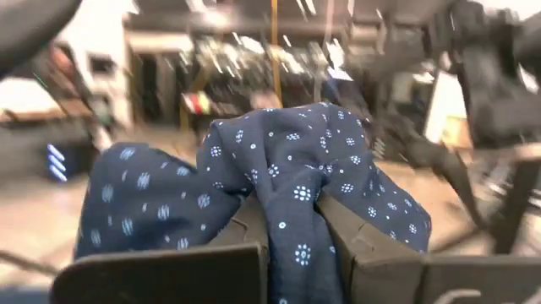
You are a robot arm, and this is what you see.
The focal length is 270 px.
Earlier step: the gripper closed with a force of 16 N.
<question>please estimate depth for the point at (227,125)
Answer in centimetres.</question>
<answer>Maybe 11 centimetres.</answer>
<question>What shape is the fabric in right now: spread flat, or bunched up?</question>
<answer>Bunched up and folded</answer>
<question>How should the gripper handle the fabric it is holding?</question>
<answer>Keep a gentle but steady grip so the fabric doesn't slip out, and move slowly so it doesn't snag.</answer>
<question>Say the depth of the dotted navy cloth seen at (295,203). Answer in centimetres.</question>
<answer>Somewhere near 8 centimetres.</answer>
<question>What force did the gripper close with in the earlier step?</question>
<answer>16 N</answer>
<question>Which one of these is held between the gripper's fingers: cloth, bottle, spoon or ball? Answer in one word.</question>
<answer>Cloth</answer>
